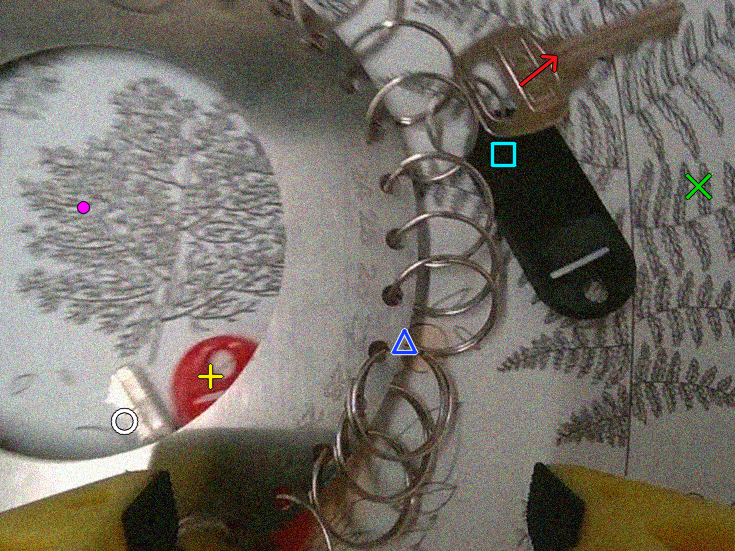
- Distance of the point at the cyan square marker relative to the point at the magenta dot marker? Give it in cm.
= 9.1
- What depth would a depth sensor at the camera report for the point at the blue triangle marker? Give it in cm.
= 11.9
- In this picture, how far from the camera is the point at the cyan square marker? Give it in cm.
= 12.2
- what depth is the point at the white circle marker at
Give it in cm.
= 11.5
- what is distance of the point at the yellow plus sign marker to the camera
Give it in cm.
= 11.6
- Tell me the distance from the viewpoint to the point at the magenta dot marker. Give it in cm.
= 11.8
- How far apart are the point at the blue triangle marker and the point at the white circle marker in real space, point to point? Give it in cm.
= 6.2
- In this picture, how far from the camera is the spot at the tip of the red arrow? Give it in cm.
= 12.4
